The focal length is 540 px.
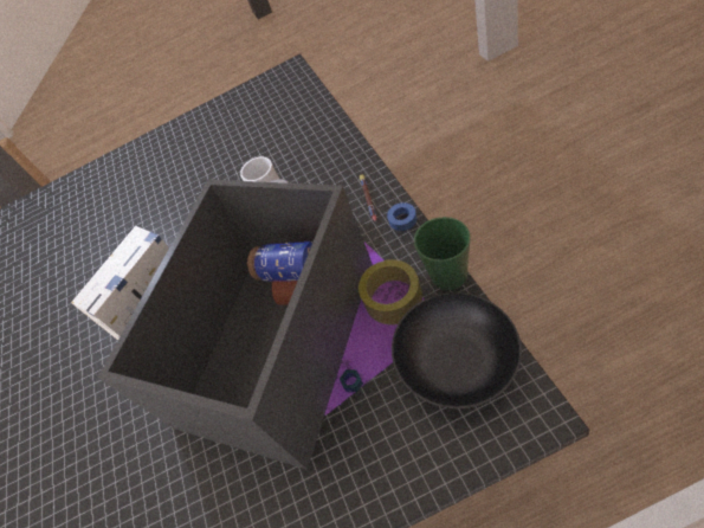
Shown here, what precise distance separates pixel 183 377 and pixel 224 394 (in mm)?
76

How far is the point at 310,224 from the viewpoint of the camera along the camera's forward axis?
0.937 metres

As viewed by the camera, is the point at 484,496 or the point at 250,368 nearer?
the point at 250,368

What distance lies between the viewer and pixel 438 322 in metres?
0.897

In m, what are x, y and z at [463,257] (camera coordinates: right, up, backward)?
(0.174, 0.011, -0.864)

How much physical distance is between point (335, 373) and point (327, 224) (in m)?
0.258

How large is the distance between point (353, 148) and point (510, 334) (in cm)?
57.4

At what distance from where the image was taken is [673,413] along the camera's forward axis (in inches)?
55.95

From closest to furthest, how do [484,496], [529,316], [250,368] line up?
1. [250,368]
2. [484,496]
3. [529,316]

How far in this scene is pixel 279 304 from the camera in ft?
3.308

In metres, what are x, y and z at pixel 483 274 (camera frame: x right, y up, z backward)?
(0.419, -0.031, -1.770)

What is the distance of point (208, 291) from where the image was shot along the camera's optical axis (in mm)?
952

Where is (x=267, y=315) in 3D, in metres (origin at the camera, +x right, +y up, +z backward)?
(-0.158, -0.097, -1.001)

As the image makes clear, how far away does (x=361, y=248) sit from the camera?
948 millimetres

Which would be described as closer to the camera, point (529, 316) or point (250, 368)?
point (250, 368)

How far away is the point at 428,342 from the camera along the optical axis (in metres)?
0.891

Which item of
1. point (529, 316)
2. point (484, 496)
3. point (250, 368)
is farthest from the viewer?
point (529, 316)

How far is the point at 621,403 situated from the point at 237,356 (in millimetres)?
1043

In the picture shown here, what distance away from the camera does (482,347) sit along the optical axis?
86.7 centimetres

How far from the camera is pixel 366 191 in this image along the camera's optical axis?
1.109 m

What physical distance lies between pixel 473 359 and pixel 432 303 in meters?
0.106

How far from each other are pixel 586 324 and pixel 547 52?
4.193ft
